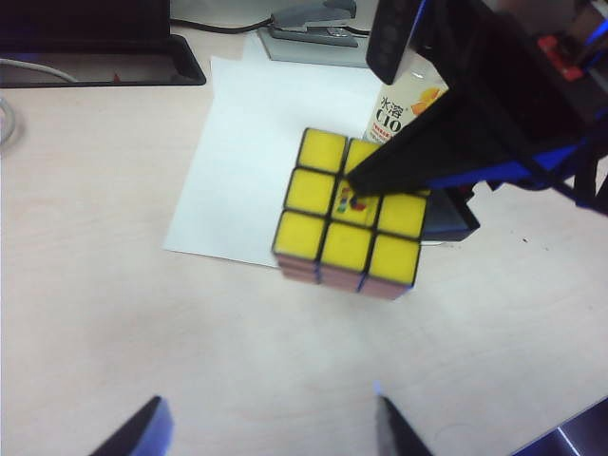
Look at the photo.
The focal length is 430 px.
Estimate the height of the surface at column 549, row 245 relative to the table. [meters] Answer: Measured up from the table, the surface at column 549, row 245 is at 0.000 meters.
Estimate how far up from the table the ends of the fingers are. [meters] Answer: To bring its tips level with the table, the hand must descend 0.181 meters.
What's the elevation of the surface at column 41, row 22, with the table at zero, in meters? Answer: Relative to the table, the height of the surface at column 41, row 22 is 0.015 meters.
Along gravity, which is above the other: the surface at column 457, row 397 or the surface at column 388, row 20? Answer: The one that's higher is the surface at column 388, row 20.
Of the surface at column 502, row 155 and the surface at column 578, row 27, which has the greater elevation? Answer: Of the surface at column 502, row 155 and the surface at column 578, row 27, the surface at column 578, row 27 is higher.
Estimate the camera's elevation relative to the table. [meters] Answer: The camera is 0.276 meters above the table.
